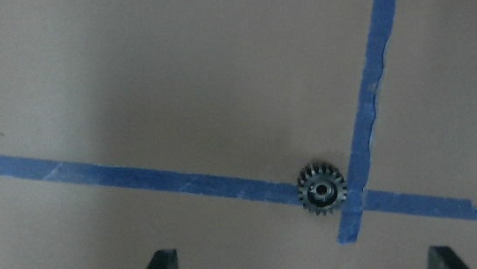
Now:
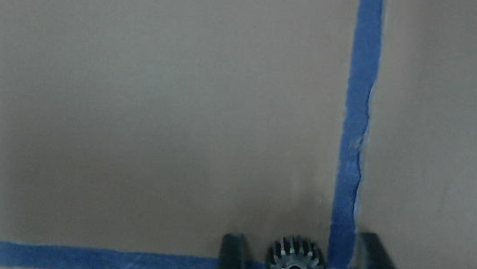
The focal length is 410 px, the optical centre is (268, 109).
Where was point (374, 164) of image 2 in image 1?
[387, 105]
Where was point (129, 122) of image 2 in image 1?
[190, 67]
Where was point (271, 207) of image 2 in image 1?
[302, 139]
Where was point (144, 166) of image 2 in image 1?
[201, 104]
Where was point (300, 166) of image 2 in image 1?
[327, 106]
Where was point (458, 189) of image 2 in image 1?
[455, 127]
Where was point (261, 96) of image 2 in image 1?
[297, 48]
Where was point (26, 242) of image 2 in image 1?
[104, 164]
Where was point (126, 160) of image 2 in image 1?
[187, 98]
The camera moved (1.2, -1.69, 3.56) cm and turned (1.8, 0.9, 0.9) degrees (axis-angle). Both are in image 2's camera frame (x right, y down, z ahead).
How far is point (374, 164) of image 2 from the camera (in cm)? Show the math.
Same point in image 1: (387, 105)
Lens distortion: small
Corrected for the turn = (387, 105) rotated by (-1.8, -0.9, -0.9) degrees = (380, 116)
Disparity in y = 116 - 164 = -48 px
Pixels from centre = 116 - 109 = 7 px
Depth = (focal length · move down - pixels from centre · move ahead) / disparity = (410 · (-1.69) - 7 · 3.56) / (-48) = (-692.9 - 24.92) / (-48) = -717.82 / (-48) = 15.0 cm
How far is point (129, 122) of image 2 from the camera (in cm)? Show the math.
Same point in image 1: (190, 67)
Lens distortion: small
Corrected for the turn = (190, 67) rotated by (-1.8, -0.9, -0.9) degrees = (183, 81)
Disparity in x = 183 - 129 = 54 px
Pixels from centre = 183 - 268 = -85 px
Depth = (focal length · move right - pixels from centre · move ahead) / disparity = (410 · 1.2 - (-85) · 3.56) / 54 = (492 - (-302.6)) / 54 = 794.6 / 54 = 14.7 cm
